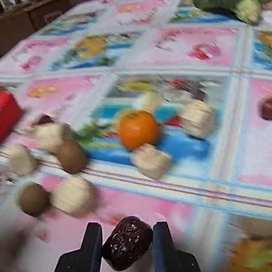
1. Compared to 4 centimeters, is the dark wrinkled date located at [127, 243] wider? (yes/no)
no
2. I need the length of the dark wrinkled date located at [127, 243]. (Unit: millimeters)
I'd guess 26 millimeters.
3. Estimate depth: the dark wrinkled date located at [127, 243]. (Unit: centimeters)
Approximately 11.6 centimeters.
